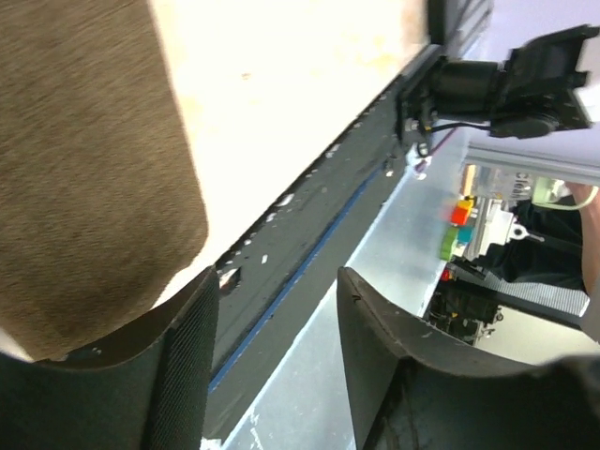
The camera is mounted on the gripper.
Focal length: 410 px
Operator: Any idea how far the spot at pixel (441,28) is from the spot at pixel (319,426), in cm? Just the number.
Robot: 42.6
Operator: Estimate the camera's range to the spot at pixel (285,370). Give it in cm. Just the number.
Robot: 31.4
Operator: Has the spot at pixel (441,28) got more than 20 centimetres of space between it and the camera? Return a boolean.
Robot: true
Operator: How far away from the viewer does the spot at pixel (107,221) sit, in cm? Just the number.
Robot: 11.8
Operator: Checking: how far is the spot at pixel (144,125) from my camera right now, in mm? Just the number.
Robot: 123
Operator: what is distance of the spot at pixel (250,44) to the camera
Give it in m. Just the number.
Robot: 0.190
